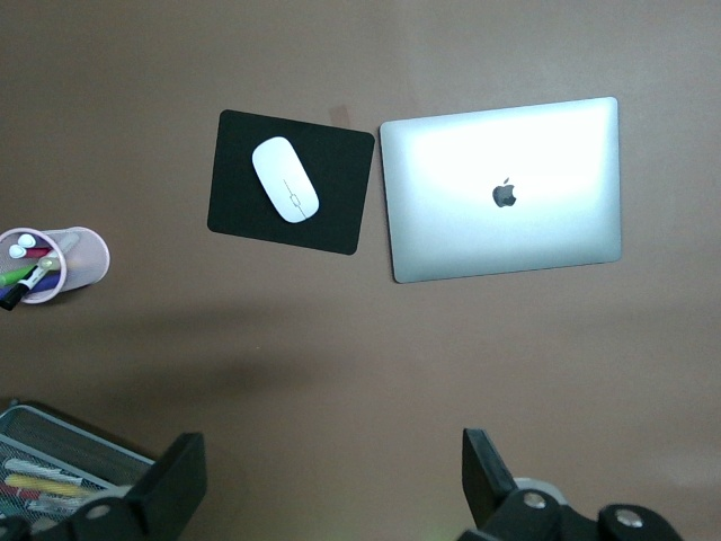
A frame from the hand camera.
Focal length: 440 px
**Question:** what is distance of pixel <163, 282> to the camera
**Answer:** approximately 610 millimetres

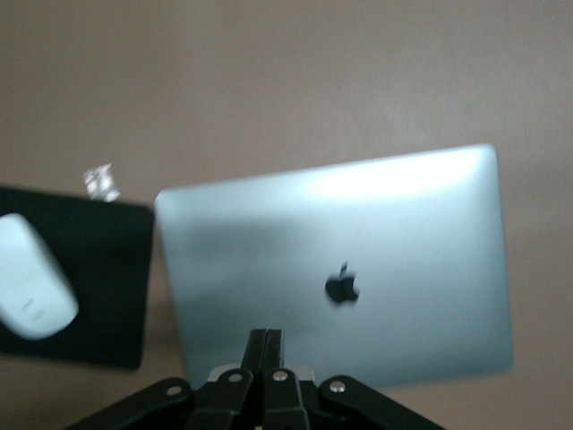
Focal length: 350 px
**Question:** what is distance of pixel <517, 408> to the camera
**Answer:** approximately 334 millimetres

